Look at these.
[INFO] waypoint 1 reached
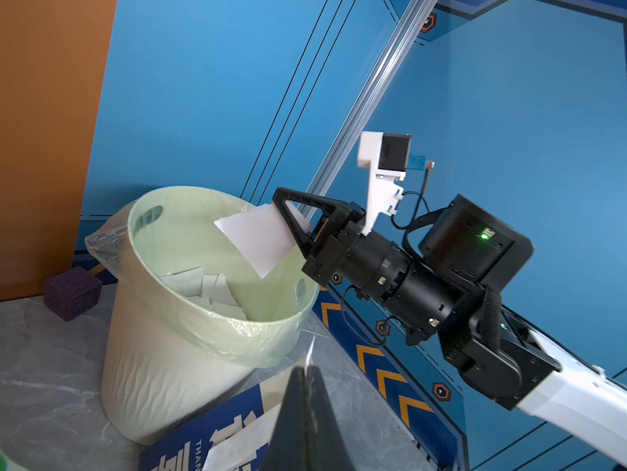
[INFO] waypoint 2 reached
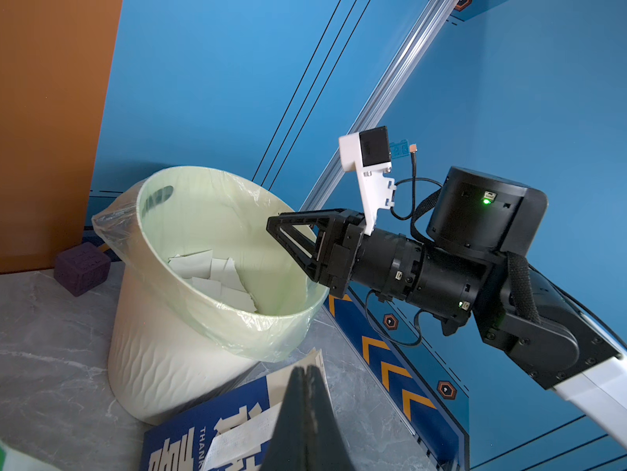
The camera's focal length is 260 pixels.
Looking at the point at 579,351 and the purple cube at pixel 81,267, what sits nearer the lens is the point at 579,351.
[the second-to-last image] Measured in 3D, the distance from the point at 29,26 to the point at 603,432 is 690 millimetres.
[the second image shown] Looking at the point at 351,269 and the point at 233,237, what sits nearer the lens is the point at 351,269.
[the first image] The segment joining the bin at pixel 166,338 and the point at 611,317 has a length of 755 millimetres.
